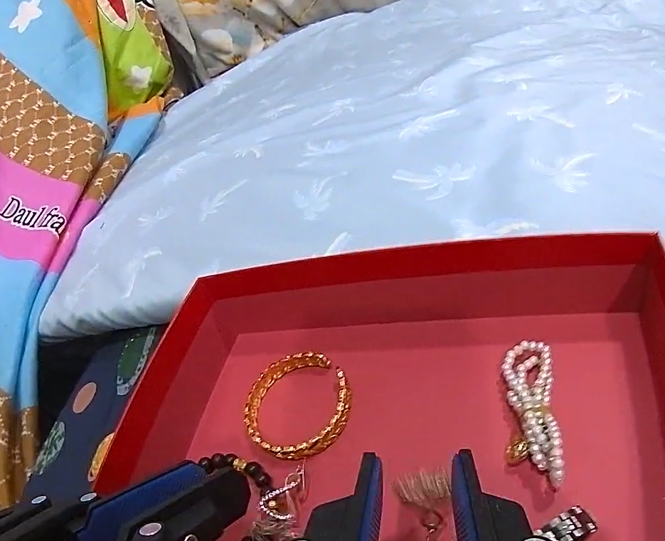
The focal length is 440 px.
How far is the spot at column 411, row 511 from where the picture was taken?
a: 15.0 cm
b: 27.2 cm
a: 15.0 cm
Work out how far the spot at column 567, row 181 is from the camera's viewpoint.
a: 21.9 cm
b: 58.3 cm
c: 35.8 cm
a: 21.9 cm
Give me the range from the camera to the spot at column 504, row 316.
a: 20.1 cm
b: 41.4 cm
a: 20.1 cm
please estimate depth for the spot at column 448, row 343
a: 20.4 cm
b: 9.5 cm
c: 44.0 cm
a: 20.4 cm
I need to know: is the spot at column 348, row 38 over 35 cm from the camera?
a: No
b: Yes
b: Yes
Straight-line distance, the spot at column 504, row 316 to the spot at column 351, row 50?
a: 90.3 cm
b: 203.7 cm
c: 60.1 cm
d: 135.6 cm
c: 60.1 cm
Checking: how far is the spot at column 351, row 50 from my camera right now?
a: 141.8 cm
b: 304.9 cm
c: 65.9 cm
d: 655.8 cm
c: 65.9 cm
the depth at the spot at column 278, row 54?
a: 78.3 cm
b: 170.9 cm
a: 78.3 cm
